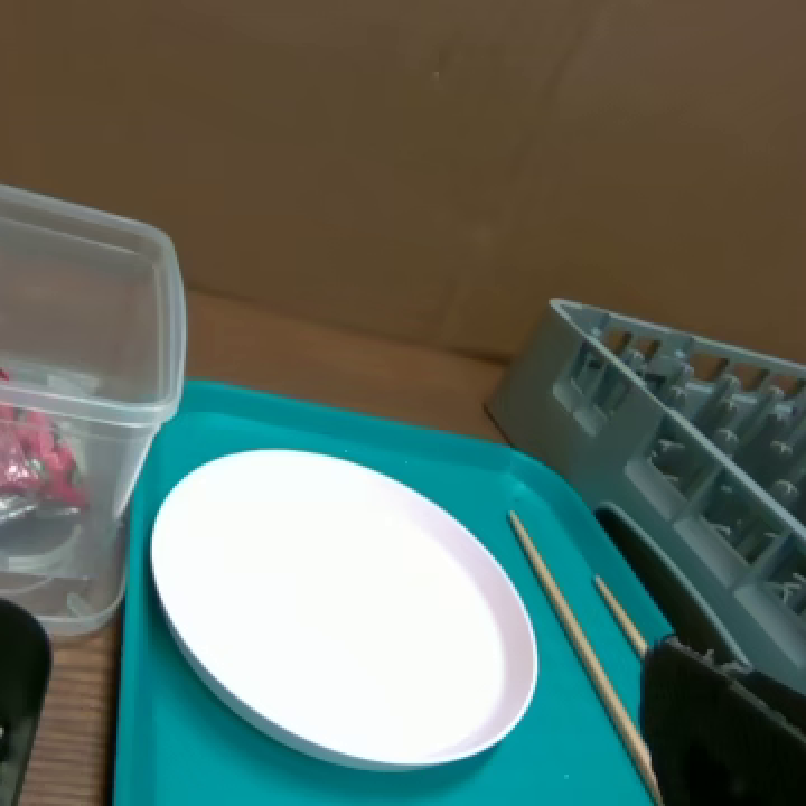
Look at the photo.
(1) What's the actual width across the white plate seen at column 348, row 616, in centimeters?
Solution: The white plate seen at column 348, row 616: about 18.0 centimeters.
